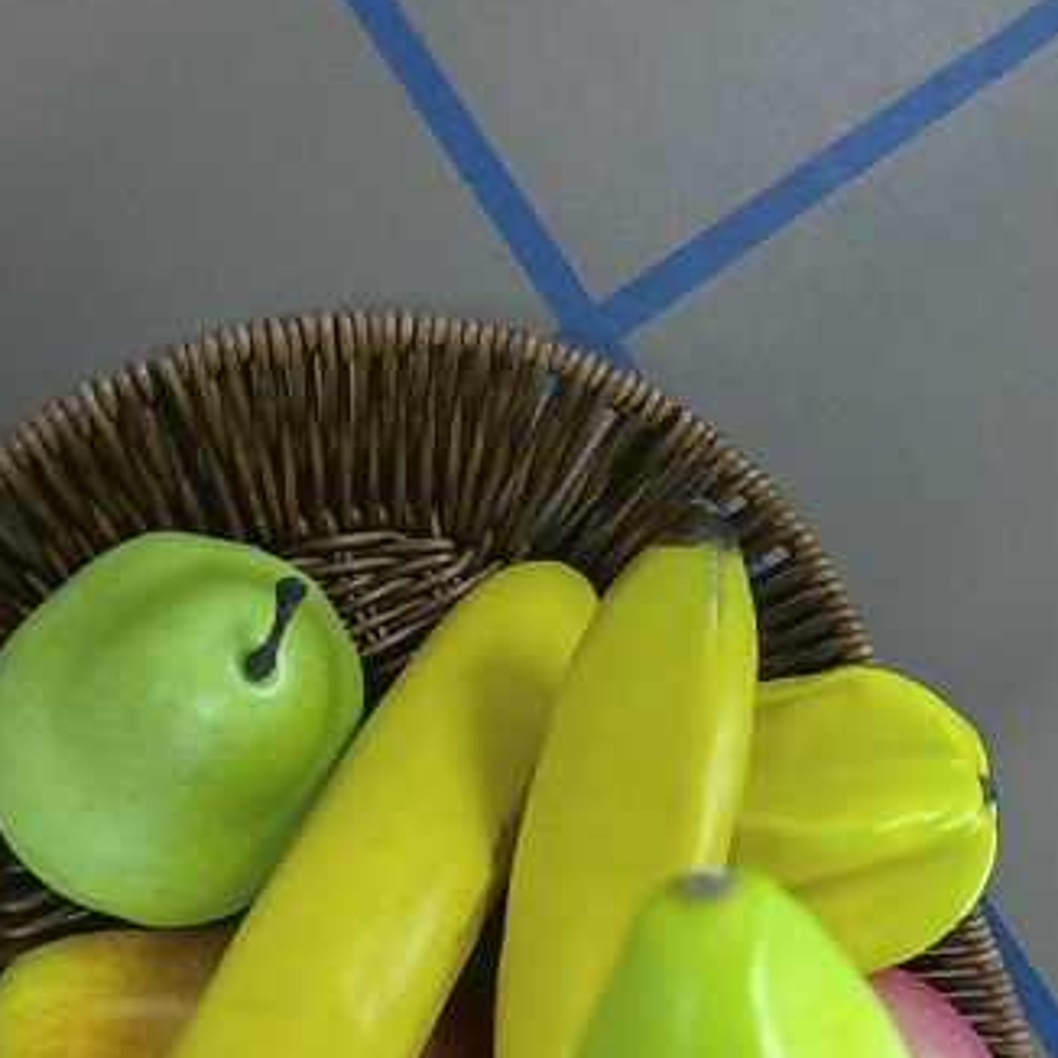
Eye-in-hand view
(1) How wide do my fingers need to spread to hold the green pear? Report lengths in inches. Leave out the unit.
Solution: 2.6
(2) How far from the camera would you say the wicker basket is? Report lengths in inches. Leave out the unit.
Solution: 12.9
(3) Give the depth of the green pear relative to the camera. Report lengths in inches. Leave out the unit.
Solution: 10.0
